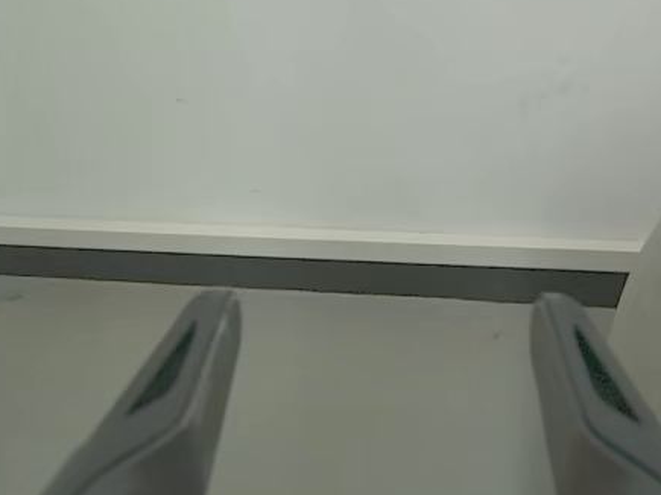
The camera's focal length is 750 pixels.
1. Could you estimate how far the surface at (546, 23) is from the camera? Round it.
52cm
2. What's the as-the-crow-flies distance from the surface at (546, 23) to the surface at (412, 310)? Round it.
28cm
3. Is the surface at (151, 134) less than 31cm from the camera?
nope
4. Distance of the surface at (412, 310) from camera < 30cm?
nope
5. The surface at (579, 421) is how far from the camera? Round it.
8cm
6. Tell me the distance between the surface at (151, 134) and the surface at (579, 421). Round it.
59cm
